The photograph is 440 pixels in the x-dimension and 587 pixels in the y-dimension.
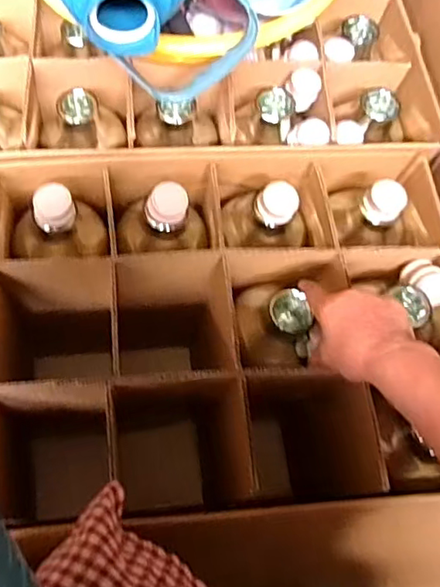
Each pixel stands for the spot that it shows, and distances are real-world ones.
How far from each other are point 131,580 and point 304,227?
0.432 meters

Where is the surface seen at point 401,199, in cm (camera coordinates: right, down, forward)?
(19.0, -10.3, 63.7)

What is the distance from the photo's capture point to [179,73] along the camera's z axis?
673 millimetres

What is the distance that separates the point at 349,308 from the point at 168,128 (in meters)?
0.307

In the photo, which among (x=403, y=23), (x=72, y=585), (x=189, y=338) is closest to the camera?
(x=72, y=585)

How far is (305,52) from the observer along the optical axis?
712mm

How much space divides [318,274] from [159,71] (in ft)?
0.997

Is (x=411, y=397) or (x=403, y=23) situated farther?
(x=403, y=23)

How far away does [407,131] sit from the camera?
76.2 cm

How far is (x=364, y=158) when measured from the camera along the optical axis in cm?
68.7

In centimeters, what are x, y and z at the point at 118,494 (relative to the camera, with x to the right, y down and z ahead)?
(-7.4, 14.2, 42.5)

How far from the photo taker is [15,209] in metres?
0.635

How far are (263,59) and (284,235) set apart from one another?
9.23 inches

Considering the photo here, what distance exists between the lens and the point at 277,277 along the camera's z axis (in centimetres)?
65.3

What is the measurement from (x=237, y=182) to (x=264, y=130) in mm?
76

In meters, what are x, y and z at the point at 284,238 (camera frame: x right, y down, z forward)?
(0.070, -0.063, 0.658)

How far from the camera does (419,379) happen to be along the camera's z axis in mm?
461

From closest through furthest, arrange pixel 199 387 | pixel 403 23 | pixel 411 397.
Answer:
pixel 411 397 < pixel 199 387 < pixel 403 23

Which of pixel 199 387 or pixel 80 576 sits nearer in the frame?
pixel 80 576

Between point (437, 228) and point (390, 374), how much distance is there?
0.823 feet

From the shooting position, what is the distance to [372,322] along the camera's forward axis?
0.517 m

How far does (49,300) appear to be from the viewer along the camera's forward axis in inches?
24.23

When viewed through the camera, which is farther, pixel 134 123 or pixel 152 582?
pixel 134 123
